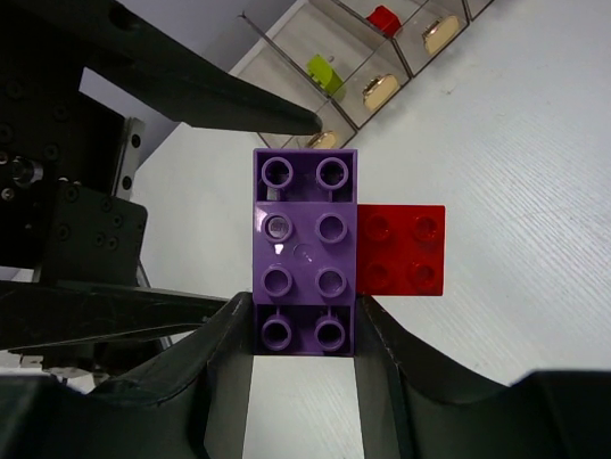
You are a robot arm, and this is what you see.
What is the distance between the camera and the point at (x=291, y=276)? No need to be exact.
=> 13 cm
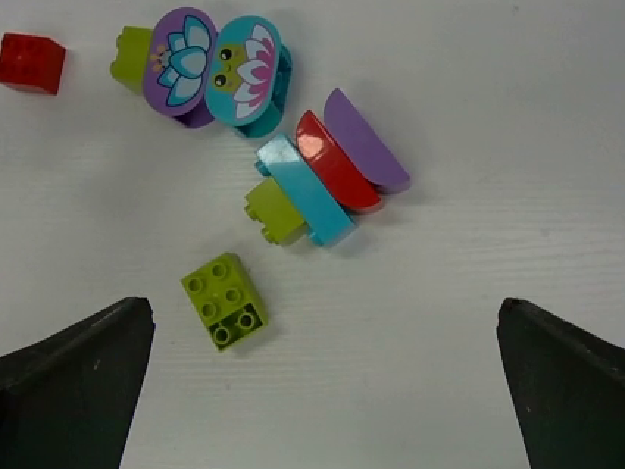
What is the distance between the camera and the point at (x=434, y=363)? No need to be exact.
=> 32 cm
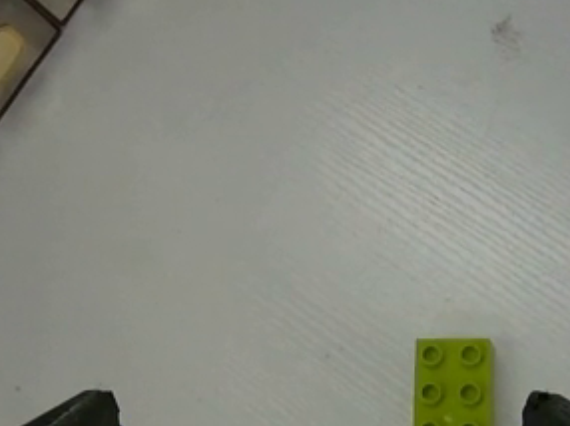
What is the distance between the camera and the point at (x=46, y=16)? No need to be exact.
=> 47 cm
